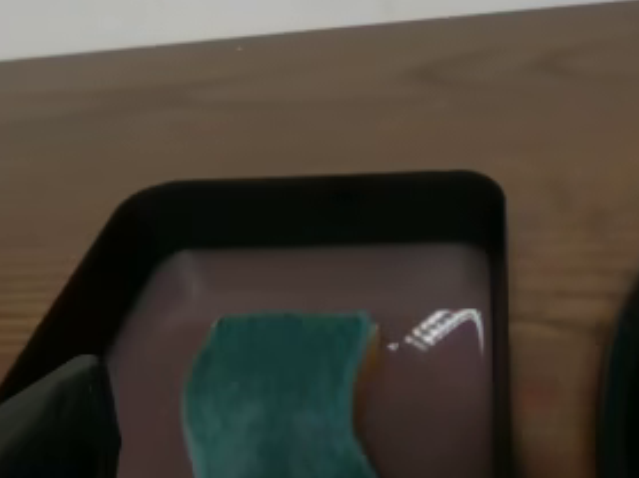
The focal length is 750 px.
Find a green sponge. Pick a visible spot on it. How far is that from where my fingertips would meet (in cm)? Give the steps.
Where the fingertips would meet: at (374, 399), depth ≈ 9.5 cm
Green sponge: at (280, 467), depth ≈ 24.4 cm
Forward = object depth − fingertip depth = 24.4 − 9.5 = 14.9 cm
Right of the fingertips ≈ -3.2 cm
Down from the fingertips ≈ 7.6 cm
Total distance = √(forward² + right² + down²) = √(14.9² + (-3.2)² + 7.6²) = 17.0 cm
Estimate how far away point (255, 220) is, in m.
0.378
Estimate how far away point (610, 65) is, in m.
0.507
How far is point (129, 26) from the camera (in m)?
0.641
